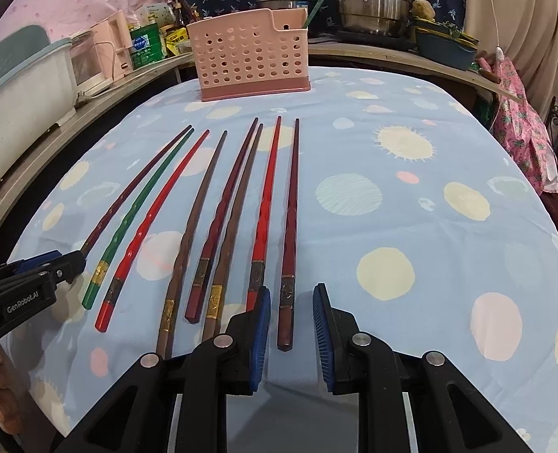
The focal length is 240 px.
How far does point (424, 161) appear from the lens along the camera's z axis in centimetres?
19.5

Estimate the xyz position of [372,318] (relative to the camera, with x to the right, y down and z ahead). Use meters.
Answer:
(0.048, 0.047, 0.113)

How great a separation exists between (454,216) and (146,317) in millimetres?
221

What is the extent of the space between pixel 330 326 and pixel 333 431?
0.056 m

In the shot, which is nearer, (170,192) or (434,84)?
(170,192)

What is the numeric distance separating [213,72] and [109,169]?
0.220 m

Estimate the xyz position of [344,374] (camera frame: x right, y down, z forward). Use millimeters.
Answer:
(18, 43, 60)

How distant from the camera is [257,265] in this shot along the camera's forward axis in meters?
0.142

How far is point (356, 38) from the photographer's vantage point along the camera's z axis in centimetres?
61.8

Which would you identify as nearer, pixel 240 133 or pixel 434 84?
pixel 240 133

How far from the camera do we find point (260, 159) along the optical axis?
0.216 m

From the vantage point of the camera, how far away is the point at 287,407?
0.089m

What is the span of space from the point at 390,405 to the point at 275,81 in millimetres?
401

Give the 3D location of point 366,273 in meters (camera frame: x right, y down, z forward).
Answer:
(0.049, 0.027, 0.130)

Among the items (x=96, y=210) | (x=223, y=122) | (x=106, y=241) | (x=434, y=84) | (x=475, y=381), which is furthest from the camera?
(x=434, y=84)

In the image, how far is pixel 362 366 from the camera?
62 millimetres

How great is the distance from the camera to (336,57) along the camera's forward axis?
1.774ft

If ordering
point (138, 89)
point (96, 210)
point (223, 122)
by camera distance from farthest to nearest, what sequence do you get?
point (138, 89), point (223, 122), point (96, 210)

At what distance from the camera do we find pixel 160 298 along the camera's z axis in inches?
5.26

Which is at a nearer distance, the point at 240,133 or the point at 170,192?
the point at 170,192

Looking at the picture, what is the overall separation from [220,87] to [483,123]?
88.9 cm

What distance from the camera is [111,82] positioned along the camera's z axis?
1.496 ft

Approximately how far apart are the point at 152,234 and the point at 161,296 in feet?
0.185
